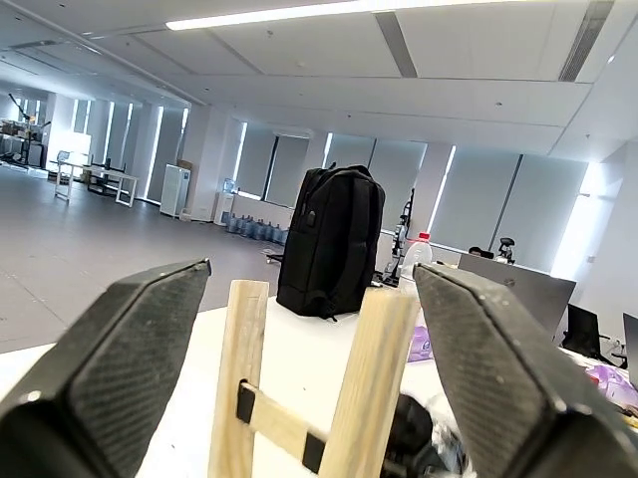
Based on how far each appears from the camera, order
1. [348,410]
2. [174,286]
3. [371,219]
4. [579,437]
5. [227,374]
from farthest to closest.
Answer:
[371,219]
[227,374]
[348,410]
[174,286]
[579,437]

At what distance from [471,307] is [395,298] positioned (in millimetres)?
69

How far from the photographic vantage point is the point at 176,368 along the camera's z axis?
0.263 ft

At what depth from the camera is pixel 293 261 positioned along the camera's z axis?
0.840 m

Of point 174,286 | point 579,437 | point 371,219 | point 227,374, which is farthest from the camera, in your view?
point 371,219

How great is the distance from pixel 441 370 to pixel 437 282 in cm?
2.4

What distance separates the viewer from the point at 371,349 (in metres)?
0.135

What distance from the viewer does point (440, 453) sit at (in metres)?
0.220

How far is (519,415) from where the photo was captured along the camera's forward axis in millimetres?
52

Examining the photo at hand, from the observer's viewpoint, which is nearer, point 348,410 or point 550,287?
point 348,410

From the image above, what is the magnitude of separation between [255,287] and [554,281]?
1.096 meters

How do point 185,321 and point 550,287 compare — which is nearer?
point 185,321

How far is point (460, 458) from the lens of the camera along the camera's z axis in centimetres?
23.9

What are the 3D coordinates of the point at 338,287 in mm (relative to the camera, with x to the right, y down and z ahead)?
(54, 89, 815)

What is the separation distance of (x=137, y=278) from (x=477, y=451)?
85 millimetres

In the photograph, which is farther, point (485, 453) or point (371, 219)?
point (371, 219)

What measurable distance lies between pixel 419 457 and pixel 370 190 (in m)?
0.698

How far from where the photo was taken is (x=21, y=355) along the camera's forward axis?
1.336 ft

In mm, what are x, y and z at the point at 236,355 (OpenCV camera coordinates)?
(-56, 68, 206)

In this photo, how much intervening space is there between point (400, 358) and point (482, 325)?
0.269 feet

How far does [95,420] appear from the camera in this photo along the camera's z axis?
51 mm

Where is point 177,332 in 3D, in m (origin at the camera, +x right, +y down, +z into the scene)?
(-0.037, 0.021, 0.081)

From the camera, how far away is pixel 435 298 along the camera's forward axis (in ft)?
0.275
